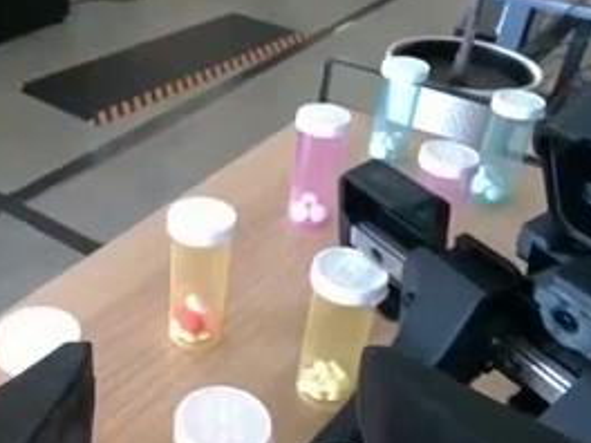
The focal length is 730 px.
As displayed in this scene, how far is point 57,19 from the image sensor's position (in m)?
3.495

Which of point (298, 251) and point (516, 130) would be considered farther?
point (516, 130)

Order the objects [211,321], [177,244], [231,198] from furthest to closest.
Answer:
[231,198] → [211,321] → [177,244]

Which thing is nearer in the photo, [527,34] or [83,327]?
[83,327]

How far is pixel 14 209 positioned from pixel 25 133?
521 mm

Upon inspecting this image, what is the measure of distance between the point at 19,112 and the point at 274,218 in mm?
2526

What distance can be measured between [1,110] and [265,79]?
1118 millimetres

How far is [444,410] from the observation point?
0.085m

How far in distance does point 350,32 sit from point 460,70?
10.376 feet

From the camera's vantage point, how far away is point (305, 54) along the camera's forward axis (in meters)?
3.423

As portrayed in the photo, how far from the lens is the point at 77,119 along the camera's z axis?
104.41 inches

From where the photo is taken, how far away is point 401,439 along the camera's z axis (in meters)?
0.093

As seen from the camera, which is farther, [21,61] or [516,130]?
[21,61]

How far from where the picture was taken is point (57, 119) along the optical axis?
2637mm

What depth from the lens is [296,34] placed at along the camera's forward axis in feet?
11.984

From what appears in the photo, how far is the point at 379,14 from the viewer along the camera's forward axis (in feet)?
13.130

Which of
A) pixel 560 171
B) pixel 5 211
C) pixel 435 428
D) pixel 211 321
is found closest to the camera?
pixel 435 428

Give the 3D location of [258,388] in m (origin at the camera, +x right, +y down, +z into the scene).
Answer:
(-0.015, 0.066, 0.288)

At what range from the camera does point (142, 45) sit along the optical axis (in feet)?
11.049

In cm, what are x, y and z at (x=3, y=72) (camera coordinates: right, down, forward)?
(-123.5, -63.4, 294.1)

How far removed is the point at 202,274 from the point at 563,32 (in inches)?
96.67

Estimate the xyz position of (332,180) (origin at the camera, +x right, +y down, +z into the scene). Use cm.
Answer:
(1.7, -2.1, 38.9)

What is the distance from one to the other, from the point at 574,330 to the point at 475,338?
2.6cm
